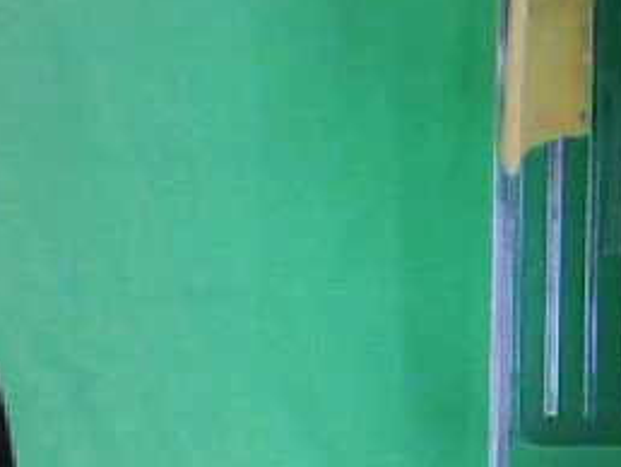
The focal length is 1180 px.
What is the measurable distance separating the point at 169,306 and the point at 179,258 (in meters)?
0.013

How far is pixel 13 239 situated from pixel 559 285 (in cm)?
14.2

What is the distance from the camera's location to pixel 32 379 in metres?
0.329

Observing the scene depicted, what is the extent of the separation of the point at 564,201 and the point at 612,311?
0.033 meters

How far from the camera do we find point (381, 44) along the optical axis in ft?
0.988

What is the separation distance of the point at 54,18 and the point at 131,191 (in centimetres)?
4.8

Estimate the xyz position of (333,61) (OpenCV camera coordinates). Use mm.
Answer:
(6, -44, 303)

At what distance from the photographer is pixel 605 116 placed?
11.76 inches

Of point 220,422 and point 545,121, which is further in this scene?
point 220,422

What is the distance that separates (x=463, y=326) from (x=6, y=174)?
0.124 metres

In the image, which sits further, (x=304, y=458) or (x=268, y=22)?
(x=304, y=458)

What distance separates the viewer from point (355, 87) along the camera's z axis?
30.4 cm

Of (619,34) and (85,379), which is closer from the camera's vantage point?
(619,34)

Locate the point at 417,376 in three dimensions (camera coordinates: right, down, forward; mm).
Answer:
(29, 38, 319)

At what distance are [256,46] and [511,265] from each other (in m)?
0.087

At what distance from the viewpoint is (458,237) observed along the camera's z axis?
0.310 metres

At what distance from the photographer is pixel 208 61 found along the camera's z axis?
306mm

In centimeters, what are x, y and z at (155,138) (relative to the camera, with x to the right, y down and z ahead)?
(-3.9, -2.5, 31.2)

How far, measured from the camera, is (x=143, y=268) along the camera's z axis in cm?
32.0

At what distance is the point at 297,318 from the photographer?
31.9 cm

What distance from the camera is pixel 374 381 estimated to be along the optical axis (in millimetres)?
321
